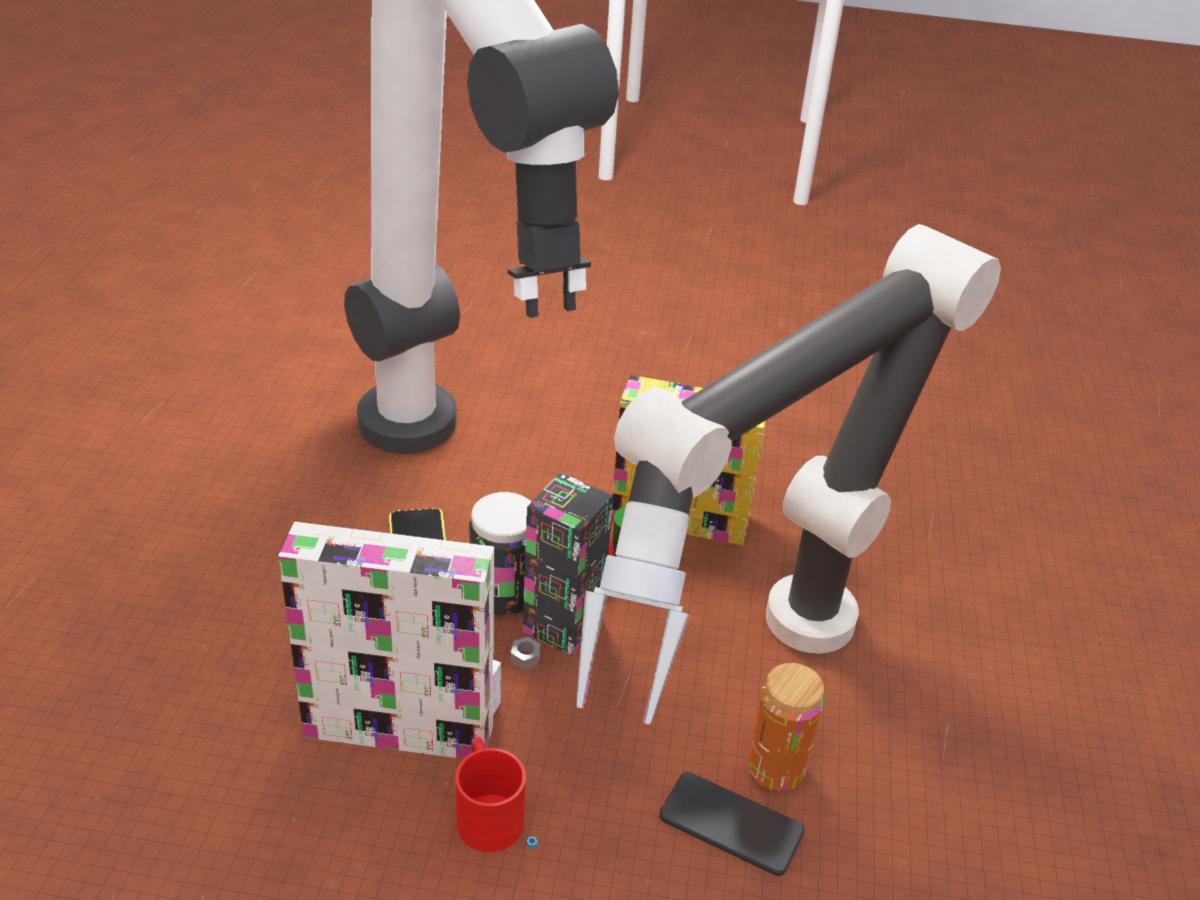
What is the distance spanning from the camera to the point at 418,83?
144.0cm

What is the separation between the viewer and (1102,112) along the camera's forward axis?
2.860 meters

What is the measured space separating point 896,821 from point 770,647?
26.5 centimetres

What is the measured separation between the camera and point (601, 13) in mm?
3163

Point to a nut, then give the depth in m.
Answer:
[528,647], 1.502 m

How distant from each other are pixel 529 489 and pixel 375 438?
0.756 ft

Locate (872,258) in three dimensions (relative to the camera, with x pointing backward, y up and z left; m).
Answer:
(-2.285, 0.345, -0.490)

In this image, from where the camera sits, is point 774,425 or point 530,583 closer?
point 530,583

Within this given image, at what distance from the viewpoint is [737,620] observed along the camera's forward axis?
1.566m

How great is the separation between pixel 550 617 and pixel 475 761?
0.235m

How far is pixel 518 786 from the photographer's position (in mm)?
1306

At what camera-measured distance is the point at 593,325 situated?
6.764ft

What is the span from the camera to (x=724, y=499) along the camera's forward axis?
1.631m

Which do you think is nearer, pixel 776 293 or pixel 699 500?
pixel 699 500

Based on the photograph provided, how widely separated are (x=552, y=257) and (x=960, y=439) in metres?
0.803

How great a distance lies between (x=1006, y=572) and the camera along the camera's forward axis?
5.450 feet

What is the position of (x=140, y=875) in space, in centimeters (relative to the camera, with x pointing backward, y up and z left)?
(-124.9, -41.9, 45.2)

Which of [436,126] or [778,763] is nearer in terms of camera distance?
[778,763]
